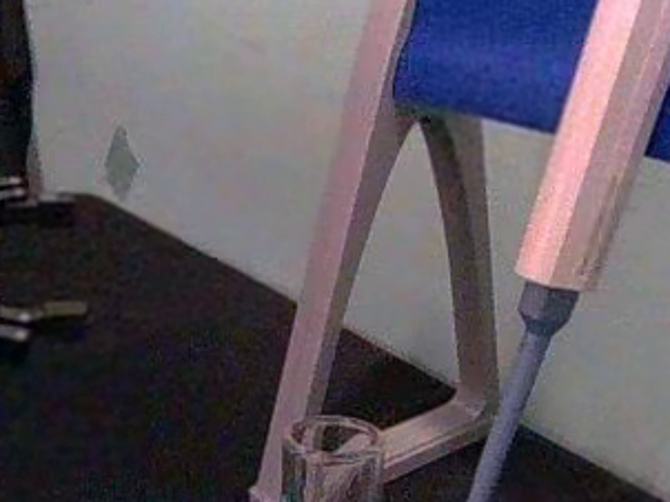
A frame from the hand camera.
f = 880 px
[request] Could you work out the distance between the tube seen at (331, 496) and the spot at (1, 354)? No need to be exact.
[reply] 264 mm
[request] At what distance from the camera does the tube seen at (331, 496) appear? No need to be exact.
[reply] 137 mm
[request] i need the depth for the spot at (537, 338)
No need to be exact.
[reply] 297 mm
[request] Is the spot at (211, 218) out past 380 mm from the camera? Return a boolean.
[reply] true
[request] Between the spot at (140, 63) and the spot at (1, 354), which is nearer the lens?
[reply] the spot at (1, 354)
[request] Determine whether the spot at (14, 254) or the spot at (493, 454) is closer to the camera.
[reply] the spot at (493, 454)
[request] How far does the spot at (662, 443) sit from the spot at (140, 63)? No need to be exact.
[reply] 548 mm
